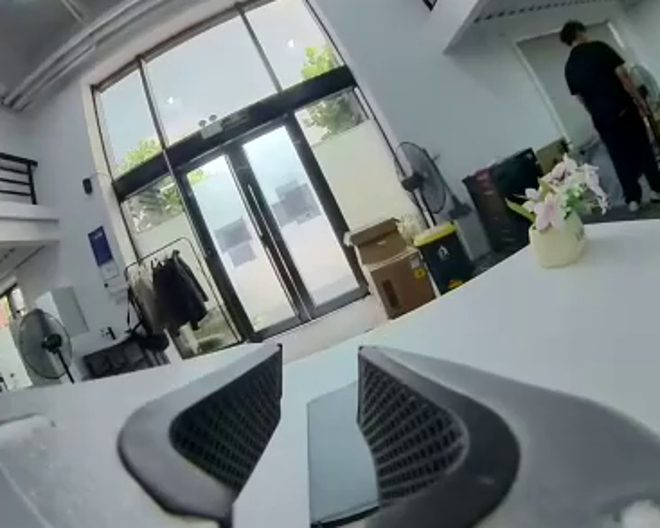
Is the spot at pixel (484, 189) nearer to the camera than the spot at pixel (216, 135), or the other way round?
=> spot at pixel (484, 189)
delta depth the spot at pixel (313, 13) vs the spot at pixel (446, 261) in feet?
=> 1.4
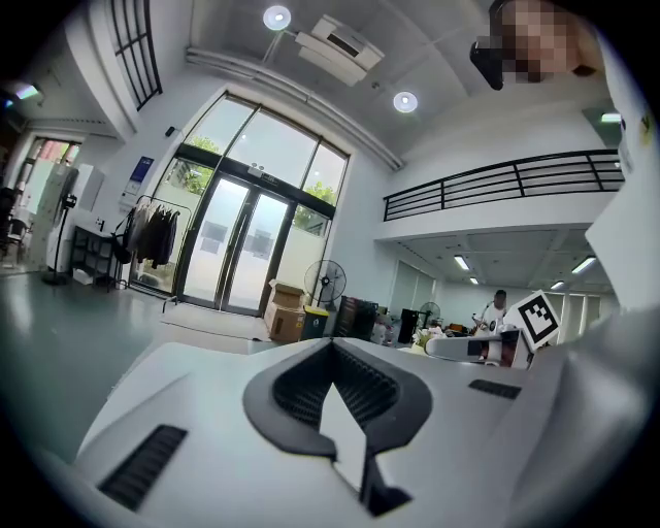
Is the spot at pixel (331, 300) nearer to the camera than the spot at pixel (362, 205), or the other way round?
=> spot at pixel (331, 300)
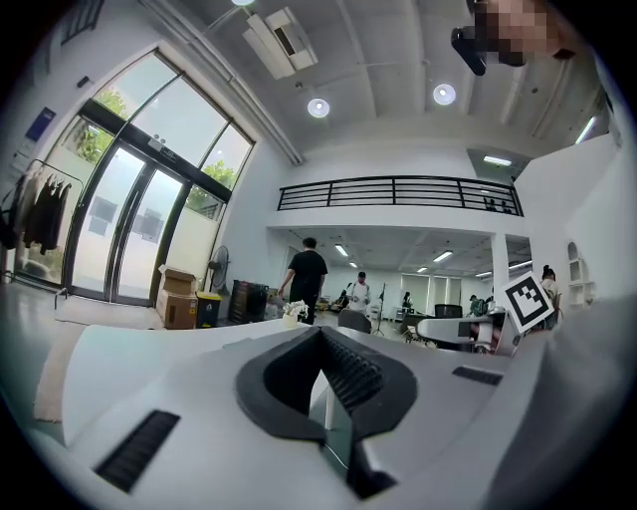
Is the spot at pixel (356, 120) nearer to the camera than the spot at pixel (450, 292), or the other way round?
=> spot at pixel (356, 120)
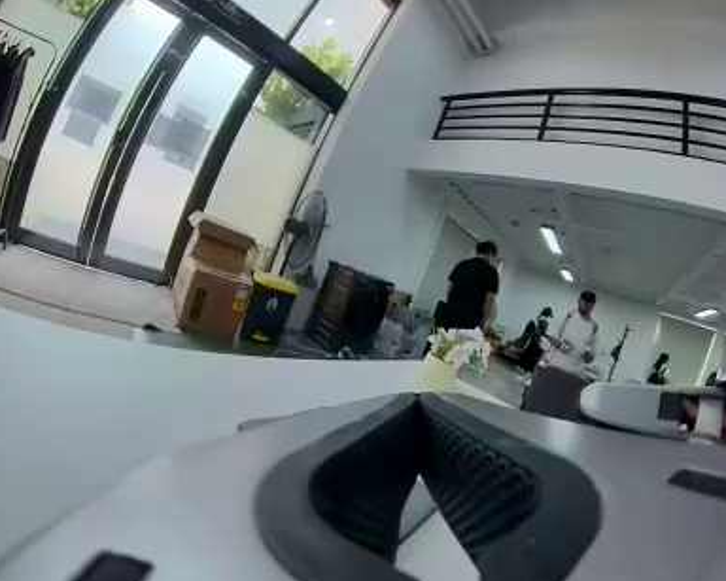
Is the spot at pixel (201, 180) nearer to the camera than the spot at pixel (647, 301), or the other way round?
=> spot at pixel (201, 180)
